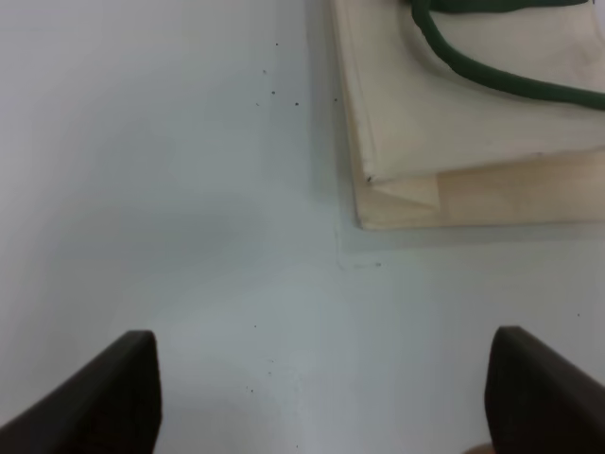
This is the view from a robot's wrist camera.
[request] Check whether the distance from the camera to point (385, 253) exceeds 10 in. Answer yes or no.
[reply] yes
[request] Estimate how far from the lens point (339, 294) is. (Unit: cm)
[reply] ~36.7 cm
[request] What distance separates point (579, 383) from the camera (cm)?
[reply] ~9.6 cm
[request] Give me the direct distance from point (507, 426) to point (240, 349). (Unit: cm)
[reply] ~24.9 cm
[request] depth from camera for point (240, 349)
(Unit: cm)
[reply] ~34.7 cm
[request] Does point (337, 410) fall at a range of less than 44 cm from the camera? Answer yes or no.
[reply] yes
